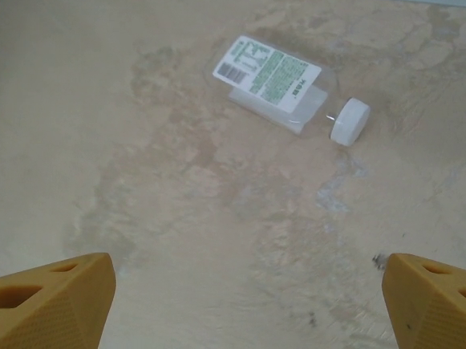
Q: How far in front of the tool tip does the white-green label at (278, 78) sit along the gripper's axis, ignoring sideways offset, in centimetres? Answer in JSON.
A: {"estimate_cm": 22.2}
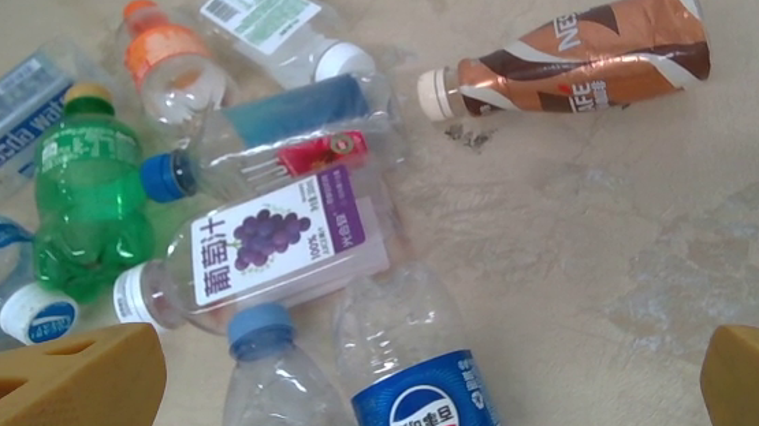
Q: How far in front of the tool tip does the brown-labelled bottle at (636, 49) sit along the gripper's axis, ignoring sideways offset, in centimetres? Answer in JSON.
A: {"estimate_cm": 21.1}
